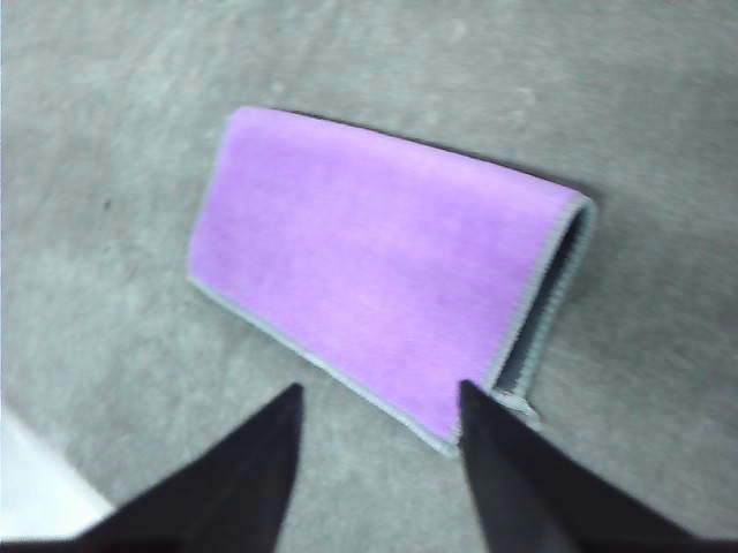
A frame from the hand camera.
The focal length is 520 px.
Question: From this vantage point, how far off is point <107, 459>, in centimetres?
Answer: 36.8 centimetres, roughly.

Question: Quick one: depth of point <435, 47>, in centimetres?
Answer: 30.3 centimetres or so.

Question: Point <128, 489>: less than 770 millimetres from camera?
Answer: Yep

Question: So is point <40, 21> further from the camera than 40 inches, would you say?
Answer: Nope

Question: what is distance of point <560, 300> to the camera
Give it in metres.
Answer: Maybe 0.240 metres.

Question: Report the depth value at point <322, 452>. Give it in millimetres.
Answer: Roughly 284 millimetres from the viewpoint.

